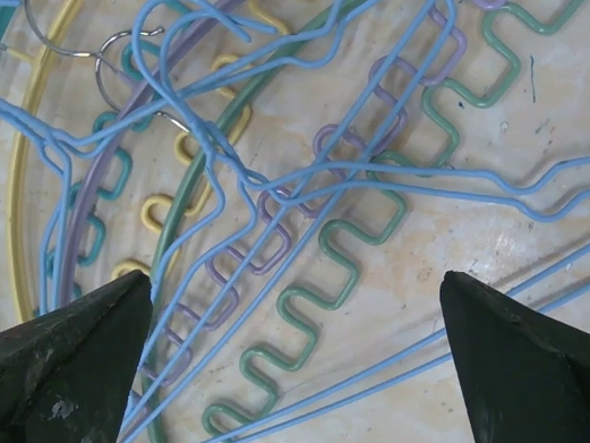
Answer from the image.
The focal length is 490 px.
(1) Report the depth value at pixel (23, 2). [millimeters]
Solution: Estimated at 300 millimeters.
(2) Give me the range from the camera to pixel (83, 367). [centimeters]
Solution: Roughly 10.5 centimeters from the viewpoint.
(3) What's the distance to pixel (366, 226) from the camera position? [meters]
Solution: Estimated at 0.284 meters.
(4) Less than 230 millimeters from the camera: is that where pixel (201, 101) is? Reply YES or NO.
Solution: NO.
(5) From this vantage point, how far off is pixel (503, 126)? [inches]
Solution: Its depth is about 10.2 inches.
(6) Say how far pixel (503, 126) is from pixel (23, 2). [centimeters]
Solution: I get 29.4 centimeters.
